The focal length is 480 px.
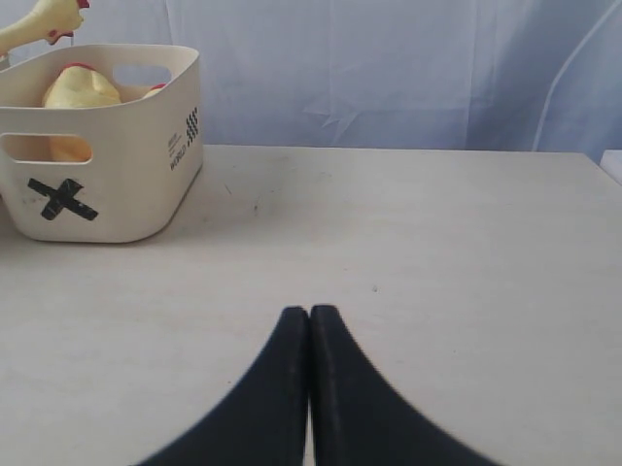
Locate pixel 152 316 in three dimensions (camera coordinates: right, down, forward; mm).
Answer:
(-128, 86, 392)

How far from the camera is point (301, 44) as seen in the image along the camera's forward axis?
2.401 feet

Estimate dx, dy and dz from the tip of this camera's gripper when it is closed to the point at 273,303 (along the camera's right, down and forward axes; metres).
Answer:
(-0.030, 0.046, 0.287)

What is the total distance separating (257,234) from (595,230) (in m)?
0.35

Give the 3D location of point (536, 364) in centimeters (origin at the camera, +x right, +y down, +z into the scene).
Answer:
(16.6, 11.1, 35.2)

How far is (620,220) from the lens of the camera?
52.2cm

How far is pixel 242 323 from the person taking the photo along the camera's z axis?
1.264 ft

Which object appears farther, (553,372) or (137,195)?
(137,195)

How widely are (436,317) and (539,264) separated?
13.4 cm

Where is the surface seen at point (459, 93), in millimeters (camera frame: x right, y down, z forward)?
(236, -187, 757)

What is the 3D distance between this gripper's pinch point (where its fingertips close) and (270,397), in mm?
44

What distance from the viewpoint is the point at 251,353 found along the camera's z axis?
0.36 meters

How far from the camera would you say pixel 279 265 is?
1.481 feet

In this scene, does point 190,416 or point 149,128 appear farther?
point 149,128

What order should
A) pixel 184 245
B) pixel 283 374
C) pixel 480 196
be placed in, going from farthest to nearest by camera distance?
pixel 480 196 → pixel 184 245 → pixel 283 374

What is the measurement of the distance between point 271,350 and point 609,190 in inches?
24.15

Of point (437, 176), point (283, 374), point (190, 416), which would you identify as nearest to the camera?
point (283, 374)

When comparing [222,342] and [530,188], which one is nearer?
[222,342]

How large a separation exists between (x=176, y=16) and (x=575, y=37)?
1.930 ft

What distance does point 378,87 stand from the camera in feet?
2.50

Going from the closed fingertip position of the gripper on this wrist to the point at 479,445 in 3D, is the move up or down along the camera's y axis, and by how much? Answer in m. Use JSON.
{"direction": "down", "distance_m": 0.112}

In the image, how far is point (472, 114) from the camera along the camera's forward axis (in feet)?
2.54

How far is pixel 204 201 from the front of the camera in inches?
21.81

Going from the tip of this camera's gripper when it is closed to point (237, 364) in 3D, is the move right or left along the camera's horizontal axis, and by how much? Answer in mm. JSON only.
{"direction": "left", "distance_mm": 52}

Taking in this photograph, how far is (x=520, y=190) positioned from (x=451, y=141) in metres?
0.24

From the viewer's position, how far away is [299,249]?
1.551 feet

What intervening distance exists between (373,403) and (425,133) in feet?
2.50
